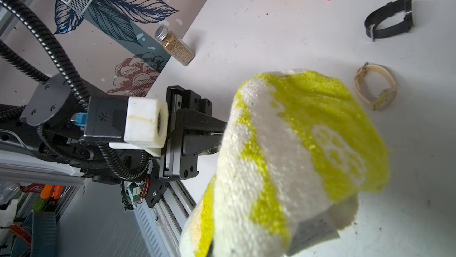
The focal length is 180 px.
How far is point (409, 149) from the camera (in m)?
0.231
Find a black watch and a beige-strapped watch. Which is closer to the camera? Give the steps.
Black watch: pixel (402, 5), depth ≈ 27.8 cm
Beige-strapped watch: pixel (386, 97), depth ≈ 24.3 cm
Compare the depths: 24.3 < 27.8
Closer to the camera: beige-strapped watch
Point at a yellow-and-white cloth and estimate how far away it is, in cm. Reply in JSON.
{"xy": [270, 181], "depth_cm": 6.5}
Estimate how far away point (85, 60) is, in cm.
56.4
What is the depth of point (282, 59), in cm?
38.7
